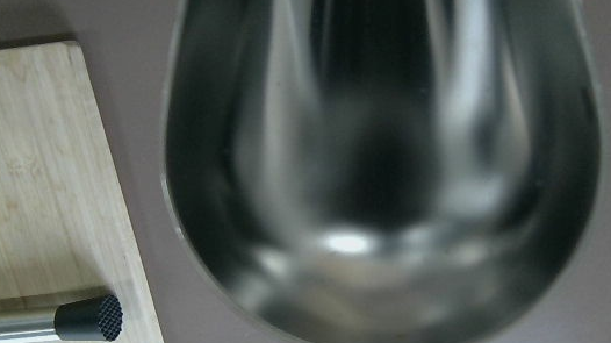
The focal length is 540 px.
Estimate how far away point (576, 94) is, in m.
0.16
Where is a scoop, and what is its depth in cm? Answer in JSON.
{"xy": [383, 130], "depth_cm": 10.3}
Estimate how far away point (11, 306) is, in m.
0.39
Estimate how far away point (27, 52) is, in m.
0.32
